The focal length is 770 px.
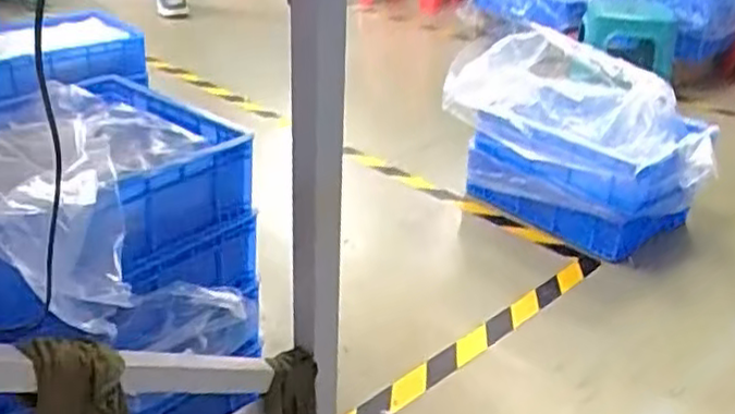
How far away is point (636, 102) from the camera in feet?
4.478

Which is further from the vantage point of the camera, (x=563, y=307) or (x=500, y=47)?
(x=500, y=47)

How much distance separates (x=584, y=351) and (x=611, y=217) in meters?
0.363

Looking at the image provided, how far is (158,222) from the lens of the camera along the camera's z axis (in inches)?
33.86

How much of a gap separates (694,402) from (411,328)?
0.468 meters

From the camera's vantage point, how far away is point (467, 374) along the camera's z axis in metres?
1.141

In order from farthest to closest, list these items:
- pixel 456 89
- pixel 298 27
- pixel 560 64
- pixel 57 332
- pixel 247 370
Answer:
pixel 560 64
pixel 456 89
pixel 247 370
pixel 298 27
pixel 57 332

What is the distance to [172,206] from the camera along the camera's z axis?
865 millimetres

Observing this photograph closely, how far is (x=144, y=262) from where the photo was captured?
83.7 cm

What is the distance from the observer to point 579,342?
1219 millimetres

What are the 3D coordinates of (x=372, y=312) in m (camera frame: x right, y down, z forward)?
(0.009, 0.181, 1.322)

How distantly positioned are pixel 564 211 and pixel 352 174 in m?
0.435

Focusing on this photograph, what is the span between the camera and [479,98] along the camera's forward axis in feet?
4.879

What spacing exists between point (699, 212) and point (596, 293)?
41.6 centimetres

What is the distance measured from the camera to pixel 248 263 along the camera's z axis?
0.954 metres

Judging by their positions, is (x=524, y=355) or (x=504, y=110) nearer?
(x=524, y=355)

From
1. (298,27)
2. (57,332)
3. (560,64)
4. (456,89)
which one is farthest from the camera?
(560,64)

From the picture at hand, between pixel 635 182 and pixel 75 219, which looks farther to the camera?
pixel 635 182

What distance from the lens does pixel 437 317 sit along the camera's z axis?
1393mm

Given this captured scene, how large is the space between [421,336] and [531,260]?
0.295 metres

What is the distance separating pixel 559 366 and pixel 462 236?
17.05 inches

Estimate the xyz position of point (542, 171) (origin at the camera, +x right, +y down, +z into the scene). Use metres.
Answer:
(0.336, -0.068, 1.469)

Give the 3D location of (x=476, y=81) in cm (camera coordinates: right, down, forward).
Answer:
(21.2, -24.4, 148.8)
